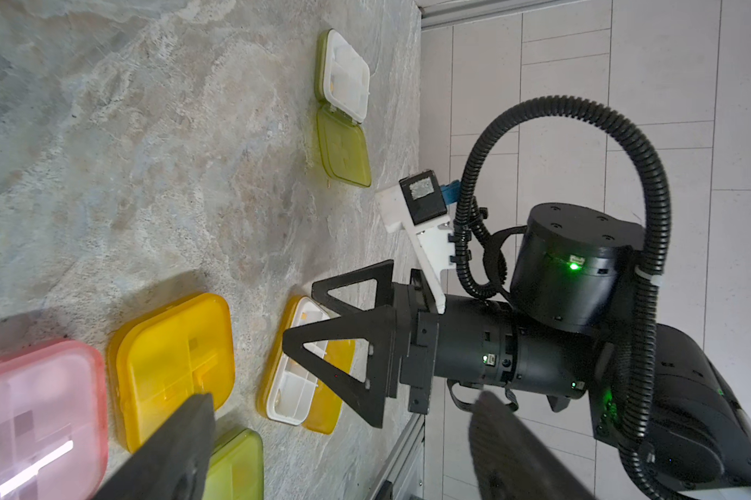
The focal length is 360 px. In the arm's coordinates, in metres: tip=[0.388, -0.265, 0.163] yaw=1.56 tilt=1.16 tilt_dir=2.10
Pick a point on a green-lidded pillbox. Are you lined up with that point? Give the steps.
Green-lidded pillbox: pixel (344, 75)
Spot straight below the gripper: (51, 324)
Offset right in the picture ~ 0.246 m
Offset up in the picture ~ 0.173 m
Picture right, in the arm's axes = (cos(yaw), sin(yaw)) = (cos(1.56), sin(1.56)) = (0.011, 1.000)
Picture up, in the arm's axes = (-sin(yaw), cos(yaw)) = (-1.000, 0.011)
Move = offset right * picture right + offset up * picture up = 0.246 * (0.011, 1.000) + 0.173 * (-1.000, 0.011) = (-0.170, 0.248) m
Target = tip + move = (0.388, -0.265) + (-0.170, 0.248) = (0.218, -0.017) m
Length of the move = sqrt((-0.170)**2 + 0.248**2) = 0.301 m
Lined up (within 0.02 m)? 0.301 >= 0.02, so no
